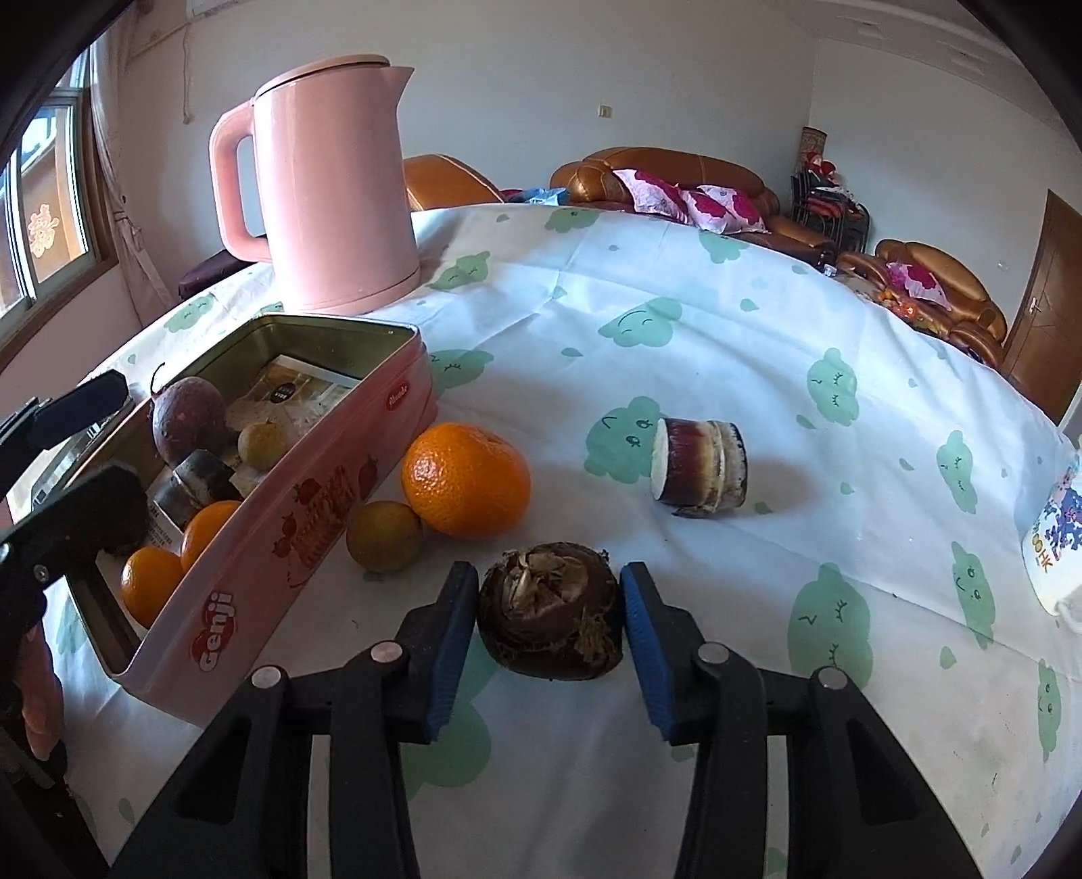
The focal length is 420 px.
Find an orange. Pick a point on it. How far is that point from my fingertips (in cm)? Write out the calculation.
Where the fingertips would meet: at (549, 580), depth ≈ 12.9 cm
Orange: at (464, 477), depth ≈ 13.3 cm
Forward = object depth - fingertip depth = 13.3 - 12.9 = 0.4 cm
Right of the fingertips ≈ -2.8 cm
Down from the fingertips ≈ -3.3 cm
Distance = √(forward² + right² + down²) = √(0.4² + (-2.8)² + (-3.3)²) = 4.3 cm
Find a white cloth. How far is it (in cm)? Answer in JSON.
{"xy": [561, 318], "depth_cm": 29.0}
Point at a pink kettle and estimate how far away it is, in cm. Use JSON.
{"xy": [339, 242], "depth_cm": 26.4}
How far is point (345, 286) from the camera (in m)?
0.289
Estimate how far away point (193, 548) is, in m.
0.110
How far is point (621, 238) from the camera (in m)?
0.305
